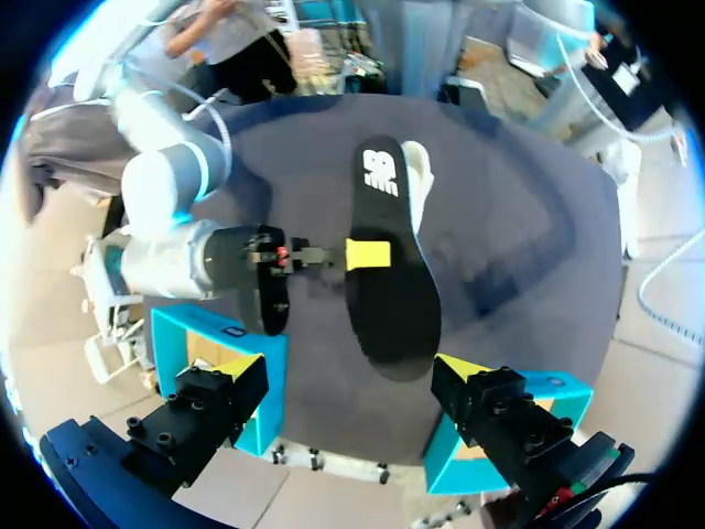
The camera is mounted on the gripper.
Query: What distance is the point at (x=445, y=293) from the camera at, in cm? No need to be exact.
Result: about 46cm
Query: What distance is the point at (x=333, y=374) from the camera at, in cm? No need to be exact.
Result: about 50cm
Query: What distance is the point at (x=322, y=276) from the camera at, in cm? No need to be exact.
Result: about 51cm
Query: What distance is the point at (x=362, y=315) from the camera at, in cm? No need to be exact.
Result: about 22cm
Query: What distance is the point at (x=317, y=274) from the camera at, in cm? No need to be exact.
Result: about 51cm
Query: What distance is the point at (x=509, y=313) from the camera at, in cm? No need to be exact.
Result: about 44cm
